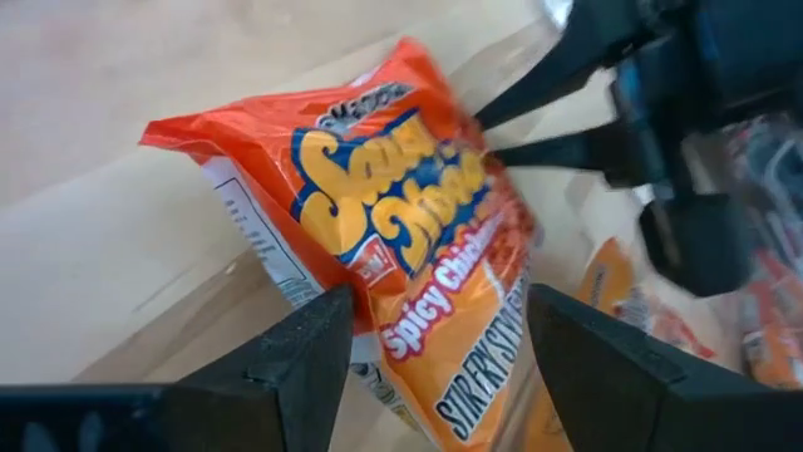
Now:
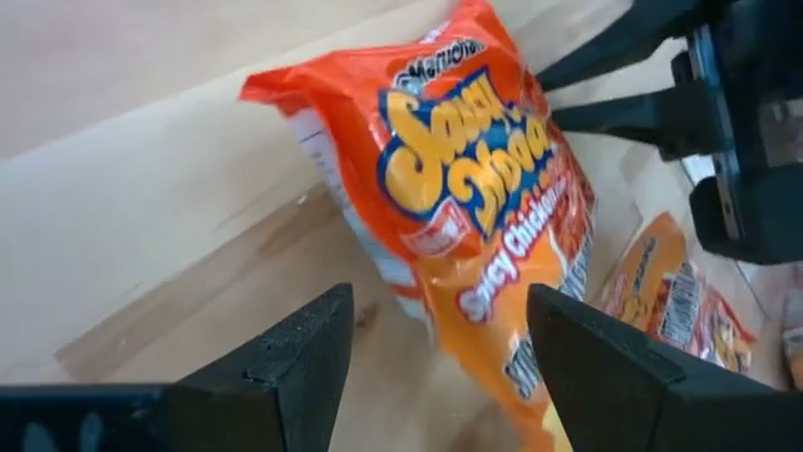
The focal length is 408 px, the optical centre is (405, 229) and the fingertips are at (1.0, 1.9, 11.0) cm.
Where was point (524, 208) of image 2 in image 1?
[459, 242]
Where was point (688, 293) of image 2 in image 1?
[638, 318]
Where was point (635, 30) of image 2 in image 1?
[567, 62]
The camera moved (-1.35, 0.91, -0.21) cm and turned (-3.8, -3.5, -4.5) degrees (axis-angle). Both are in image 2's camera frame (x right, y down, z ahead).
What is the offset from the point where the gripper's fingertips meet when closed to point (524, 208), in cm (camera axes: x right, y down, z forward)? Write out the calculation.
Match in image 1: (459, 242)
Lens distortion: small
With the camera's turn undone = (459, 242) rotated by (3.8, 3.5, 4.5) degrees = (484, 220)
Shift in x = 484 - 524 = -40 px
Pixels from centre = 484 - 405 = 79 px
Depth = (focal length · move right - pixels from centre · move ahead) / shift = (408 · (-1.35) - 79 · (-0.21)) / (-40) = (-550.8 - (-16.59)) / (-40) = -534.21 / (-40) = 13.4 cm
Right of the camera = (x - centre x) · depth / focal length = (524 - 405) · 13.4 / 408 = 3.9 cm
Down from the camera = (y - centre y) · depth / focal length = (208 - 229) · 13.4 / 408 = -0.7 cm
From the fingertips = (right, down, depth) - fingertips = (3.9, -0.7, 13.4) - (1.0, 1.9, 11.0) = (2.9, -2.6, 2.4) cm
Between the fingers? no
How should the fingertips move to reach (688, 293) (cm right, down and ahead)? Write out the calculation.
Match in image 1: (638, 318)
Lens distortion: small
With the camera's turn undone = (638, 318) rotated by (3.8, 3.5, 4.5) degrees = (662, 312)
Shift in x = 662 - 688 = -26 px
Pixels from centre = 662 - 405 = 257 px
Depth = (focal length · move right - pixels from centre · move ahead) / shift = (408 · (-1.35) - 257 · (-0.21)) / (-26) = (-550.8 - (-53.97)) / (-26) = -496.83 / (-26) = 19.1 cm
Right of the camera ≈ 13.4 cm
Down from the camera ≈ 3.0 cm
From the fingertips = (right, down, depth) - fingertips = (13.4, 3.0, 19.1) - (1.0, 1.9, 11.0) = (12.4, 1.1, 8.1) cm
Between the fingers? no
